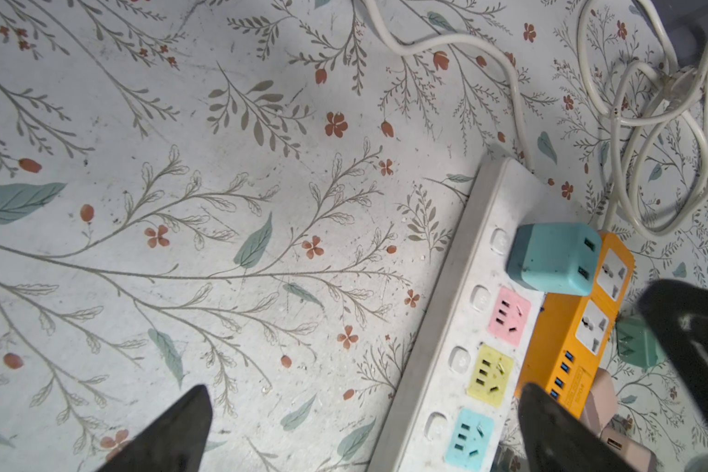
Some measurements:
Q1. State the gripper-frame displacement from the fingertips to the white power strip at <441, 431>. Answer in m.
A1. 0.052 m to the right, 0.117 m down and 0.062 m forward

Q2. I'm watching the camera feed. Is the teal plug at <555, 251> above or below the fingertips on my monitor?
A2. Above

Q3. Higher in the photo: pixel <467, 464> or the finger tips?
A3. The finger tips

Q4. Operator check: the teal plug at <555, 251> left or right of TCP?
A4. Right

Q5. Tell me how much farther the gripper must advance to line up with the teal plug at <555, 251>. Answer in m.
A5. About 0.107 m

